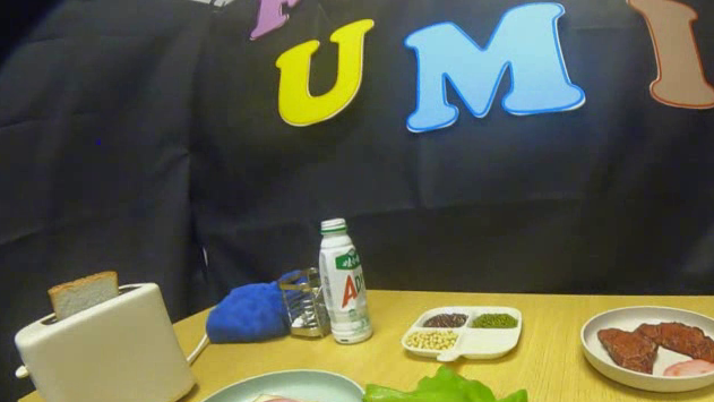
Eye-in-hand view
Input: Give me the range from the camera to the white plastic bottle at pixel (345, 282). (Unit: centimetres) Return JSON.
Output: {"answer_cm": 52.3}
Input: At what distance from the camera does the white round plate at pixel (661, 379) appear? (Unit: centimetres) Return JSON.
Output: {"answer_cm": 20.3}
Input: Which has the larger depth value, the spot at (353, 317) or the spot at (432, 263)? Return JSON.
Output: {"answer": "spot at (432, 263)"}
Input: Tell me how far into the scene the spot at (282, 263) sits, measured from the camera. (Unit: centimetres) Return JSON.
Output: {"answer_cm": 96.0}
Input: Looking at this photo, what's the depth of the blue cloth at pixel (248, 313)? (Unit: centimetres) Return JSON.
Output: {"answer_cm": 59.0}
